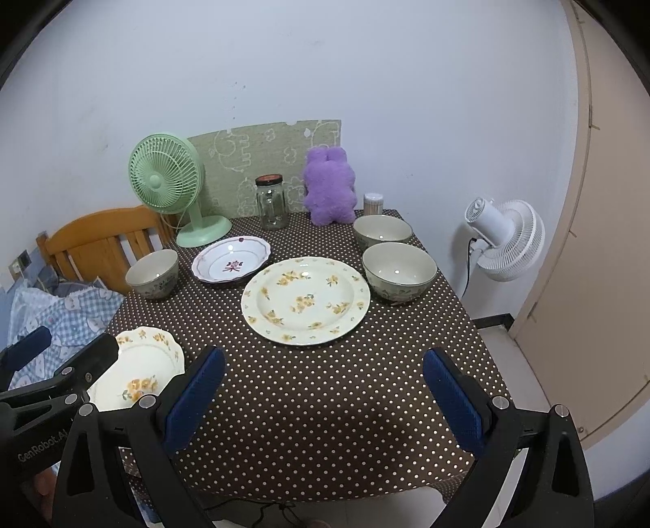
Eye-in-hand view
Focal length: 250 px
> Please work out how wide the purple plush toy is.
Around 12.5 cm
> For this photo, is the green fan at <165, 167> or the white fan at <508, 246> closer to the camera?
The green fan
> Determine whether the white plate at <308, 299> or the purple plush toy is closer to the camera.
The white plate
